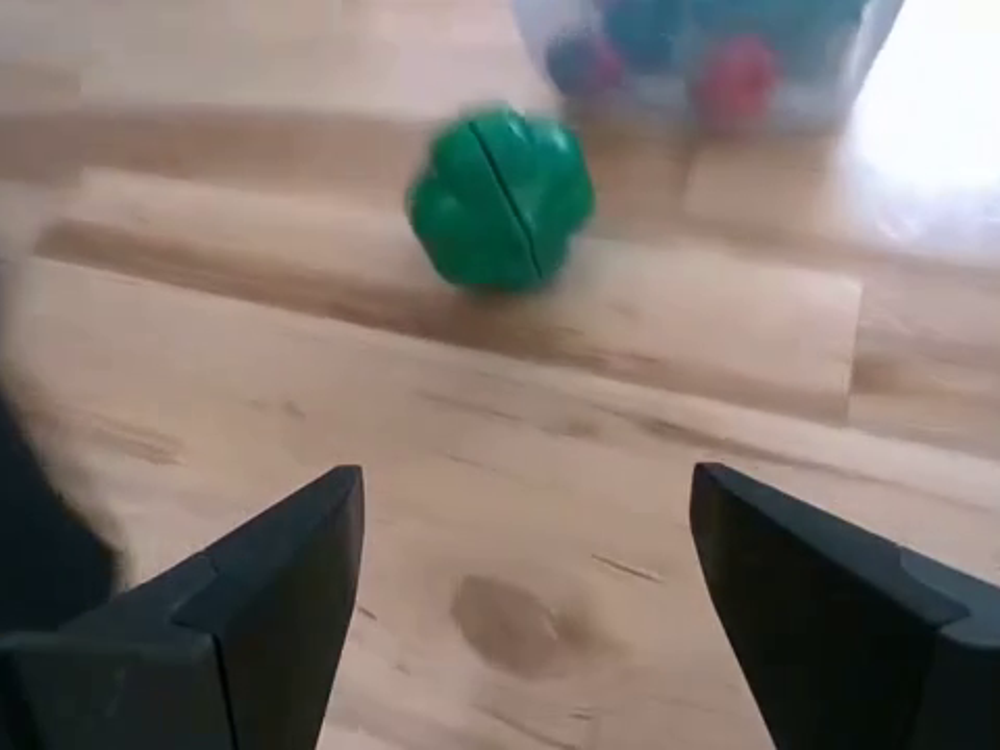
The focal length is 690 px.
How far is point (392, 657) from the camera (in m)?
0.15
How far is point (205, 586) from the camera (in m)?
0.07
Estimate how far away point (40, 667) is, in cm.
3.9
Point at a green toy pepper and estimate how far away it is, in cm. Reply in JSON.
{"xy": [501, 198], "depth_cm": 16.4}
